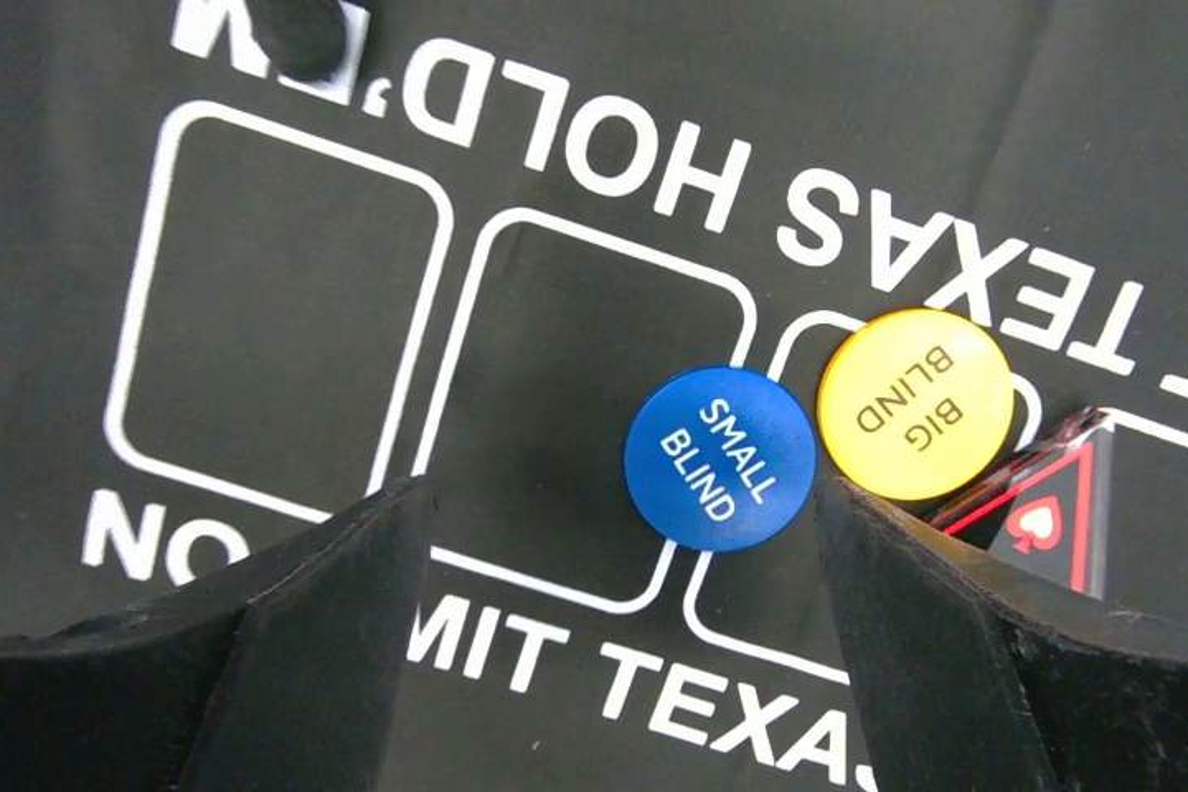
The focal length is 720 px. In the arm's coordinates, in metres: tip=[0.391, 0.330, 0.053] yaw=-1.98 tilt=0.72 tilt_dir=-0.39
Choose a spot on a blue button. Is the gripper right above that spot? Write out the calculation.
Blue button: at (720, 441)
Going straight down, the gripper lands at: (622, 492)
Error right in the picture ≈ 0.024 m
Error up in the picture ≈ 0.014 m
Picture right, in the arm's axes = (cos(yaw), sin(yaw)) = (cos(-1.98), sin(-1.98)) = (-0.398, -0.917)
Picture up, in the arm's axes = (-sin(yaw), cos(yaw)) = (0.917, -0.398)
Move = error right * picture right + error up * picture up = 0.024 * (-0.398, -0.917) + 0.014 * (0.917, -0.398) = (0.003, -0.028) m
Goal = tip + move = (0.391, 0.330) + (0.003, -0.028) = (0.394, 0.302) m
Length of the move = sqrt(0.003^2 + (-0.028)^2) = 0.028 m
Lined up (within 0.02 m)? 0.028 >= 0.02, so no
